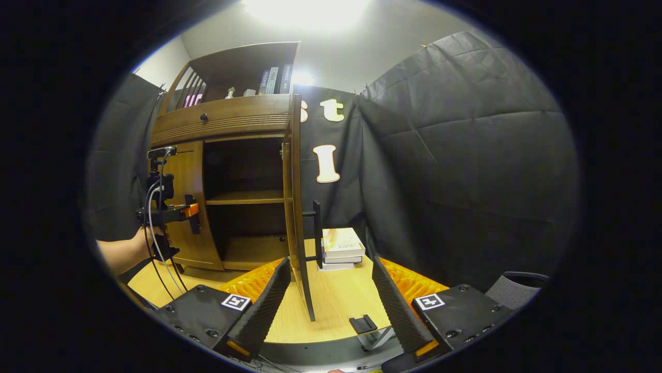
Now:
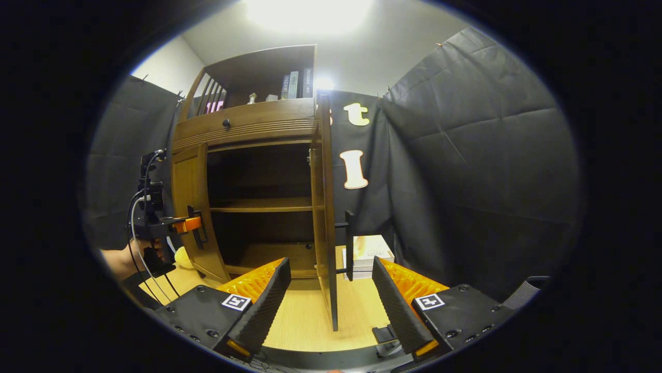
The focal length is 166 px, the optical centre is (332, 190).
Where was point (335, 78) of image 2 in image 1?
[315, 75]
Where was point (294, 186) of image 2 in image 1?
[265, 179]
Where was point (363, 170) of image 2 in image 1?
[335, 164]
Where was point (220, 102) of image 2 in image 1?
[199, 96]
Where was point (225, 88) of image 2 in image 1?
[205, 82]
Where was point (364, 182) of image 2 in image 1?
[336, 176]
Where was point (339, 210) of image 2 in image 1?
[309, 201]
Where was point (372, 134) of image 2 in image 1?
[345, 130]
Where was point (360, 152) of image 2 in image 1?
[333, 147]
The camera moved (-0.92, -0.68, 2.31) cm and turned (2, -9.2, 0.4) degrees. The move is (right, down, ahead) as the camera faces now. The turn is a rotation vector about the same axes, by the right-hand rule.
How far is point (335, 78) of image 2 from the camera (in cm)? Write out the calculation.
Same point in image 1: (315, 75)
Lens distortion: too large to triangulate
Depth ~ 132.4 cm
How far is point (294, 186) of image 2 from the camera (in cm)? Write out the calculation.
Same point in image 1: (265, 179)
Lens distortion: small
Without the rotation = (265, 179) rotated by (-2, 9.2, -0.4) degrees = (294, 186)
Parallax in x = 294 - 294 = 0 px, too small to triangulate
Depth ~ 85.8 cm
